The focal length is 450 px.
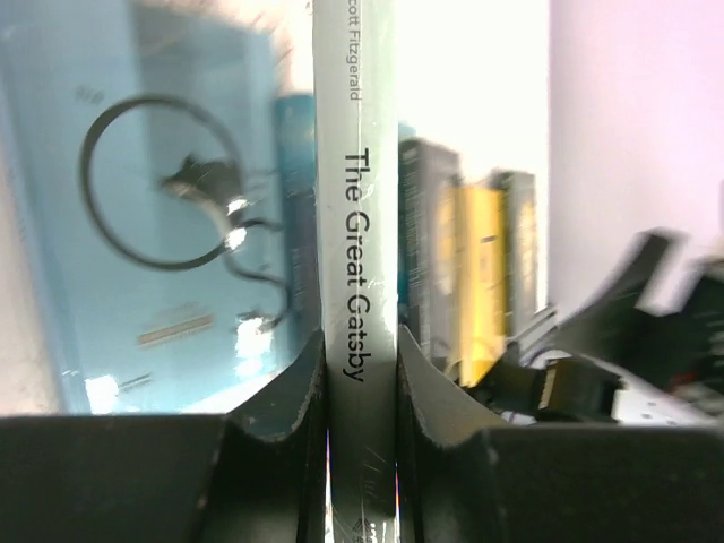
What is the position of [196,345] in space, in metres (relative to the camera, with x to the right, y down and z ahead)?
(-0.097, 0.041, 0.250)

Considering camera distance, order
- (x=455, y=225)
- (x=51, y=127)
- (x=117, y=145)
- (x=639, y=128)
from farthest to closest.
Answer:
(x=639, y=128), (x=455, y=225), (x=117, y=145), (x=51, y=127)

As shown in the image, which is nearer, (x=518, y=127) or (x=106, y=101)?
(x=106, y=101)

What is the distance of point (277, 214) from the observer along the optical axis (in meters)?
0.289

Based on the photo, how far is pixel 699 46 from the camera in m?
0.642

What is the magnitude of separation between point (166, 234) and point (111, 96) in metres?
0.070

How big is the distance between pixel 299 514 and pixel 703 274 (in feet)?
1.019

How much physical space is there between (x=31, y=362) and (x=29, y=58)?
0.435 ft

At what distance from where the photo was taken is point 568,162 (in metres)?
0.772

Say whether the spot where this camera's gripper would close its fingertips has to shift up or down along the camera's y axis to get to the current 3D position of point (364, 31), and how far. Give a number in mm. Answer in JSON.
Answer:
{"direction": "up", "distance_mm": 70}

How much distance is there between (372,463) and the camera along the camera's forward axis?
109 millimetres

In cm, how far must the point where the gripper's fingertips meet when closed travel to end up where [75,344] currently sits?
14.4

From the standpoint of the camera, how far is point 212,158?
0.823ft

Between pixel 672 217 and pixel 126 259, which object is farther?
pixel 672 217

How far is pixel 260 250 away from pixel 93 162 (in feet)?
0.344

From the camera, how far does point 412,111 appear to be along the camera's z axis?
433 mm

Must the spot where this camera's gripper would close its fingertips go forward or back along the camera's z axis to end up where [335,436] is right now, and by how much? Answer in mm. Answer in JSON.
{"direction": "back", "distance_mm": 41}

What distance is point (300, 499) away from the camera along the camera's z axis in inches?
3.19

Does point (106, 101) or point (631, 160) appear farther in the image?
point (631, 160)

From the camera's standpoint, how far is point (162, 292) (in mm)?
232

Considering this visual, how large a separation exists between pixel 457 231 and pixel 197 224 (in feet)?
0.937

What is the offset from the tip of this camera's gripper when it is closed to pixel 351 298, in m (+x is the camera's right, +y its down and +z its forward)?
(-0.002, -0.013, -0.045)

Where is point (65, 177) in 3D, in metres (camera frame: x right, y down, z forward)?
(-0.135, -0.043, 0.195)

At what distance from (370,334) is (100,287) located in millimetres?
164

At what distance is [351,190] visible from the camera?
0.099 meters

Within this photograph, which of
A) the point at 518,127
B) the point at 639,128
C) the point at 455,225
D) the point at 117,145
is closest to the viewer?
the point at 117,145

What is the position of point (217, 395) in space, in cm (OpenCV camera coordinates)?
(-9.0, 7.3, 26.3)
